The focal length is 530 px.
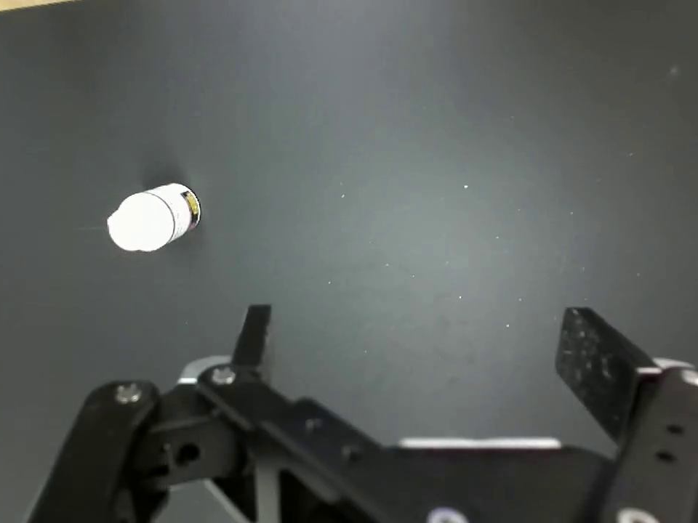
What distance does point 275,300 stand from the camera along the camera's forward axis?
59.3cm

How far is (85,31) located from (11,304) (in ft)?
1.134

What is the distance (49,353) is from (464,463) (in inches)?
27.43

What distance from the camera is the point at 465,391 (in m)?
0.592

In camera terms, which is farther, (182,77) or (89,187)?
(89,187)

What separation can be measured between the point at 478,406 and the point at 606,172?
275 mm

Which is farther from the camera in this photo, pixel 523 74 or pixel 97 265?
pixel 97 265

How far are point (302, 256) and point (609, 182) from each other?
1.007 feet

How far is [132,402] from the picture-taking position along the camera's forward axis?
10.2 cm

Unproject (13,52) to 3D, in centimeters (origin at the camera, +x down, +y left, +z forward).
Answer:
(-22.3, 35.8, 55.1)

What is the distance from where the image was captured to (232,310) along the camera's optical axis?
1.982 ft

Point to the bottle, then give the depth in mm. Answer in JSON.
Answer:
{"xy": [155, 217], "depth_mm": 502}

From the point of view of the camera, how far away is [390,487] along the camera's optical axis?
0.075m

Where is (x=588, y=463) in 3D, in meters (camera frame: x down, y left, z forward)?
(0.035, -0.041, 0.095)

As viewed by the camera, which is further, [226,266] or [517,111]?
[226,266]

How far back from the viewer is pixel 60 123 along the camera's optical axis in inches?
22.34

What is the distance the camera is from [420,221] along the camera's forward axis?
546 millimetres

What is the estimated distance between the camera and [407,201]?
0.542m
